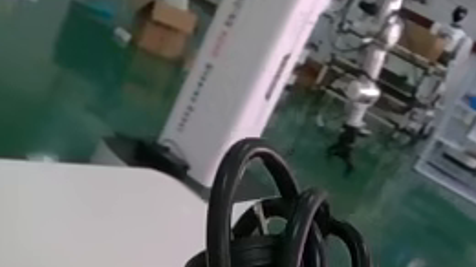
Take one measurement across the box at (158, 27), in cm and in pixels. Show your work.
True size ≈ 47.4 cm
Endpoints: (136, 18), (188, 40)
Apparent size = √((188 − 136)² + (40 − 18)²) = 56 px
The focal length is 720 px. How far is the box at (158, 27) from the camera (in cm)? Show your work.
Distance = focal length × true size / apparent size = 720 × 47.4 / 56 = 609.4 cm
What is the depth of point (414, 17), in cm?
659.1
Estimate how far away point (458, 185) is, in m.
6.179
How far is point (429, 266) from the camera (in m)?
4.147
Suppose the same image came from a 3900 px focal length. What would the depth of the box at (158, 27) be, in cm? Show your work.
Distance = focal length × true size / apparent size = 3900 × 47.4 / 56 = 3301.1 cm
